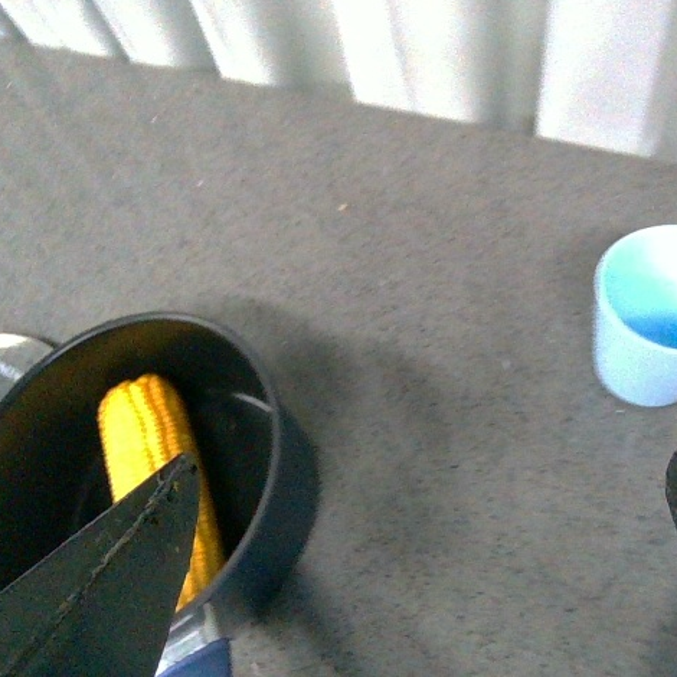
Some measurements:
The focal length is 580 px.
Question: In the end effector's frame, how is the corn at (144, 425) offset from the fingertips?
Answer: 0.144 m left / 0.136 m down / 0.180 m forward.

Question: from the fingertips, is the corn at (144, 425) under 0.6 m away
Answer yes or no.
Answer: Yes.

